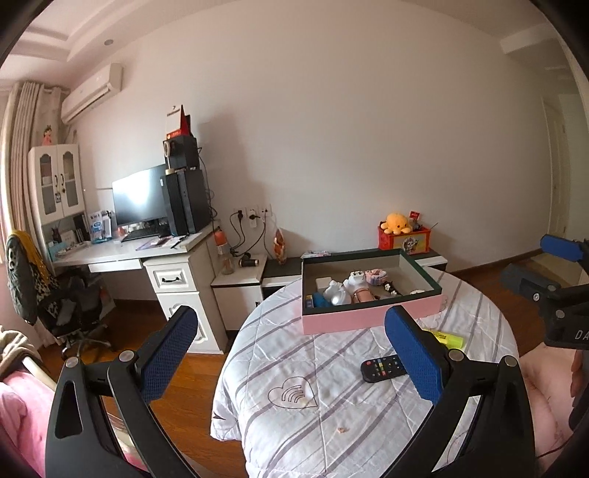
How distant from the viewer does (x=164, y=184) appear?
110.6 cm

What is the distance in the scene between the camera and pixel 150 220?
1.359m

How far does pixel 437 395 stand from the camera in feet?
0.168

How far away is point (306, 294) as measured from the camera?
50.0cm

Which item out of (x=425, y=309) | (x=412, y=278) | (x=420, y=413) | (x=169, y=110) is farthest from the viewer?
(x=169, y=110)

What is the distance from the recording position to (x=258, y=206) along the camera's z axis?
4.879 feet

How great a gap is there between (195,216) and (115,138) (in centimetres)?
118.0

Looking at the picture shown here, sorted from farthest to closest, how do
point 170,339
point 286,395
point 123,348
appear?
point 123,348, point 286,395, point 170,339

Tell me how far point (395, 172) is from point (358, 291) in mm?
1271

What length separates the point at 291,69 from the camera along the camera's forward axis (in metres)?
1.210

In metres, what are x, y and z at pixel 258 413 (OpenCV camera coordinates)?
(-0.041, 0.232, 0.240)

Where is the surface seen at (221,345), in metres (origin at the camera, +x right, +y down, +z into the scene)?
(-0.417, 0.637, 1.250)

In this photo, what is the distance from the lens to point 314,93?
1261 mm

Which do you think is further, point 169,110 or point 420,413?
point 169,110

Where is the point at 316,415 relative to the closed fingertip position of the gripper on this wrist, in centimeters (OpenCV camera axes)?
(3.6, 18.9, 9.7)

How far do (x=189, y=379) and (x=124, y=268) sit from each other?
737mm

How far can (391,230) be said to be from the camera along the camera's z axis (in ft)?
4.353

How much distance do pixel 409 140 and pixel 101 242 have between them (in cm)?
260.4

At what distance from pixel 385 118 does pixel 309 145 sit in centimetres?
58.1

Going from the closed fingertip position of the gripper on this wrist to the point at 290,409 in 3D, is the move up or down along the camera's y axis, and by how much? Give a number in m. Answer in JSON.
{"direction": "down", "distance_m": 0.188}

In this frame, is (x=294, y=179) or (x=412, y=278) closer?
(x=412, y=278)

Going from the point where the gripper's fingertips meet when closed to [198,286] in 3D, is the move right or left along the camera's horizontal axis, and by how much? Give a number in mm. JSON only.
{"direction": "left", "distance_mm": 471}

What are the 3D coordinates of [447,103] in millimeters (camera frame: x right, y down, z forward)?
(1238, -1080, 1202)

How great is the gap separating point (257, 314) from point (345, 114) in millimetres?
1365

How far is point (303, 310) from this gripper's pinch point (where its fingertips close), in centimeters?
27.2

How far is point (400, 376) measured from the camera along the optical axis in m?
0.261

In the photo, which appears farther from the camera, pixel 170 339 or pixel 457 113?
pixel 457 113
